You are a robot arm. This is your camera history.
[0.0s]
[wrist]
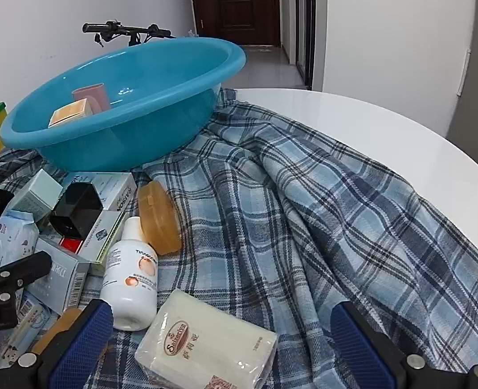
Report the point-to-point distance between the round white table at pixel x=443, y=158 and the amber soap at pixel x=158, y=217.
Around 39.2 cm
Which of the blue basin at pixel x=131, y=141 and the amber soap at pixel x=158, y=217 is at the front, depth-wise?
The amber soap
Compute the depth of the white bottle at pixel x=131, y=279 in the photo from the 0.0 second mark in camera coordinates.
Around 15.5 cm
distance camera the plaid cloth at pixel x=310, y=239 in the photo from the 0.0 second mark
Around 18.8 cm
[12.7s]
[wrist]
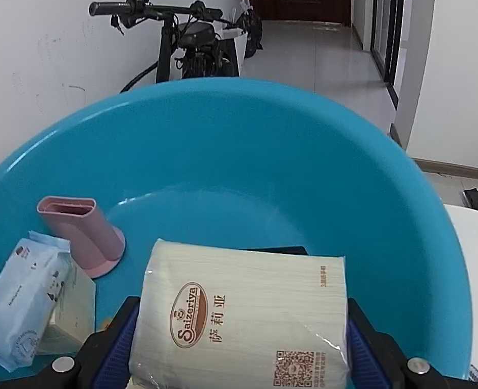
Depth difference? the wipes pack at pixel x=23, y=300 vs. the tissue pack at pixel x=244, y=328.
Around 5.2 cm
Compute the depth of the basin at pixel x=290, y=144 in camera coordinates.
Around 22.5 cm
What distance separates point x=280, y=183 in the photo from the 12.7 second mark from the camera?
Around 24.1 cm
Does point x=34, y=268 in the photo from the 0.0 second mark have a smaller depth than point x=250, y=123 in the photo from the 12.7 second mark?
Yes
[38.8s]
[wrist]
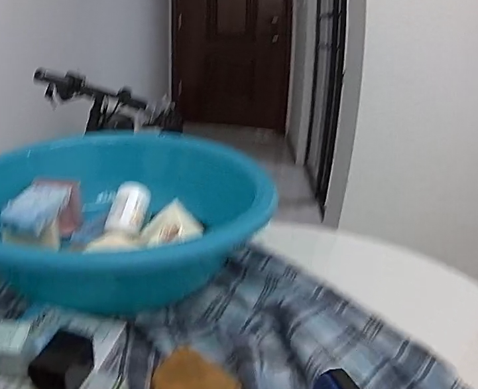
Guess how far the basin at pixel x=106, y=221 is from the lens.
Around 42.1 cm
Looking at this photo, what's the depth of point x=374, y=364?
Around 29.0 cm
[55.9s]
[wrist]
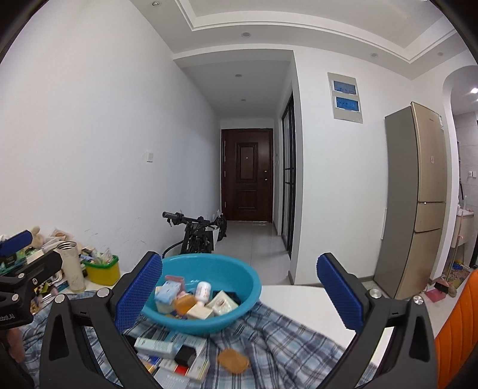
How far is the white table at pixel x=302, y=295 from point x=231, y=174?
Around 383.9 cm
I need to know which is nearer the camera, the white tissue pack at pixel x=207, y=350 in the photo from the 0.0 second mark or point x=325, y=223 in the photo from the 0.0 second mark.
The white tissue pack at pixel x=207, y=350 in the photo from the 0.0 second mark
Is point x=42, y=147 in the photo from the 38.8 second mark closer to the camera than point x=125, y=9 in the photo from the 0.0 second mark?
Yes
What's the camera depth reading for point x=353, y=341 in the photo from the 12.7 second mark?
Around 9.0 cm
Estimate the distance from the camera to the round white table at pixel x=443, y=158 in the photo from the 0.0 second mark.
Around 32.2 cm
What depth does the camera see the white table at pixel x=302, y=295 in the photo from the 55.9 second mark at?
Around 50.3 cm
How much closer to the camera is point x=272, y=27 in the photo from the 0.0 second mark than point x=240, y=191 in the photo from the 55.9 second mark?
84.5 cm
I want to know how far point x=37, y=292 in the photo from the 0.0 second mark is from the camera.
Around 16.3 cm
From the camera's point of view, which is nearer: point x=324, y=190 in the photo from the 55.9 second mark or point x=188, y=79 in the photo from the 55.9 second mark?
Point x=324, y=190 in the photo from the 55.9 second mark
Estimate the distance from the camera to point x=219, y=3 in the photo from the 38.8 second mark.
Around 377.3 cm
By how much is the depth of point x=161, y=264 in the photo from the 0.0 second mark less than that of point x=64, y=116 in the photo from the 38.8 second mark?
152.8 cm
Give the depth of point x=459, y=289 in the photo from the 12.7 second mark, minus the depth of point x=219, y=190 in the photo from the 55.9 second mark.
-396.6 cm
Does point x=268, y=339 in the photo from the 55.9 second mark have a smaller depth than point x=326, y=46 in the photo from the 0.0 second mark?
Yes
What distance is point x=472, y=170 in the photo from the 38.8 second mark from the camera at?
Around 152.5 cm
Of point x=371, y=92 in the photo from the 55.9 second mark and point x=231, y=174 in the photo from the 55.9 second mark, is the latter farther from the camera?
Yes
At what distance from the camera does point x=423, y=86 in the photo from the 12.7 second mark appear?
Around 109.6 cm
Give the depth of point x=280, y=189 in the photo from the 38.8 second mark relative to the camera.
Around 285.0 cm
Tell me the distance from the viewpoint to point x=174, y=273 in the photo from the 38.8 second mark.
Around 31.6 cm
